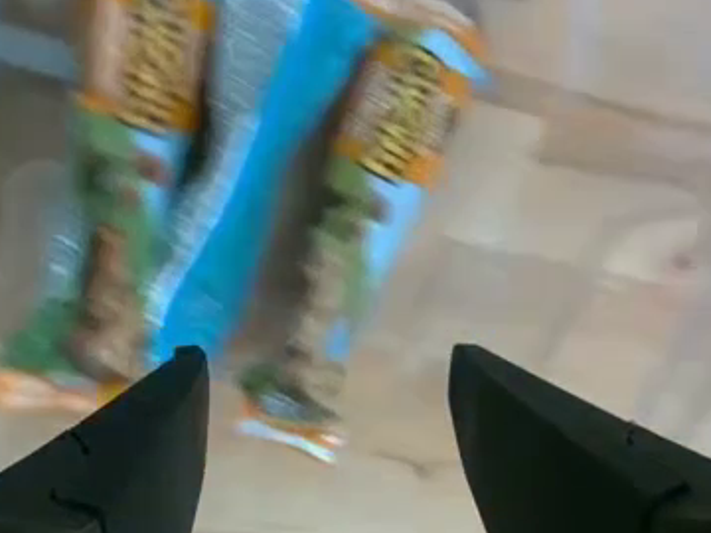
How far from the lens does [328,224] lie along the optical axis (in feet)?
0.568

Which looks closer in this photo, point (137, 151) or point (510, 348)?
point (137, 151)

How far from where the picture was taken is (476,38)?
187mm

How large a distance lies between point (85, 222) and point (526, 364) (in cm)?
16.6

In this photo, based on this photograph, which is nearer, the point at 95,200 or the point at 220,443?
the point at 95,200

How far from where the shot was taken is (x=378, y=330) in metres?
0.223

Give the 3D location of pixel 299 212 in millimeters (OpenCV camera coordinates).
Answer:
(-18, -16, 195)

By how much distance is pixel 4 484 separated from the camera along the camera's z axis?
2.31 inches

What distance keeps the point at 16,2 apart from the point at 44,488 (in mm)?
142

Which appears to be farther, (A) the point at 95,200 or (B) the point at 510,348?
(B) the point at 510,348

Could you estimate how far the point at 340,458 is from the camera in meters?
0.242

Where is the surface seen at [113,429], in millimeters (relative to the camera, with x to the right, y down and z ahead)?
(-28, 19, 71)

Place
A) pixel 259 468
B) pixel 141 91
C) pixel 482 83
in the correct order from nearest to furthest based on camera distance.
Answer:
pixel 141 91
pixel 482 83
pixel 259 468

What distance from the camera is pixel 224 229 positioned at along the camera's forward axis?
158 mm

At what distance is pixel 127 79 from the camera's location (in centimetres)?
14.1

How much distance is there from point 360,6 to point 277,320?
0.332 feet

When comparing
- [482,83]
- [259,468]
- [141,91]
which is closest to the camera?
[141,91]

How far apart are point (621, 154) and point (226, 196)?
0.445ft

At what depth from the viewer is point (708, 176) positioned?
0.757 ft

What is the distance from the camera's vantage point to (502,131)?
0.205m

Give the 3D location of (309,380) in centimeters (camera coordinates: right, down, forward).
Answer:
(-1.4, 3.3, 18.7)

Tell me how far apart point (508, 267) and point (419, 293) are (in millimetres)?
32

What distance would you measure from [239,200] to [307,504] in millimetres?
143
